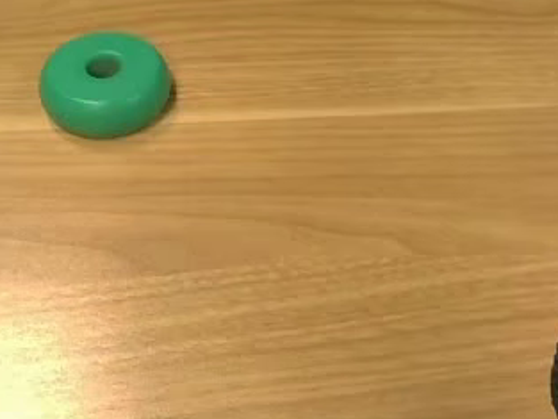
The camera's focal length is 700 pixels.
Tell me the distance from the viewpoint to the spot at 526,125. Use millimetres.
roughly 320 mm
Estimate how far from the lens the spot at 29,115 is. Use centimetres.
roughly 30.2 cm
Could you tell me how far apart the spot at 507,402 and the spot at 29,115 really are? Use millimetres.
roughly 220 mm
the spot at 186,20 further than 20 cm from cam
yep
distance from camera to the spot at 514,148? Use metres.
roughly 0.310 m
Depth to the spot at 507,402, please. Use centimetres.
roughly 23.4 cm
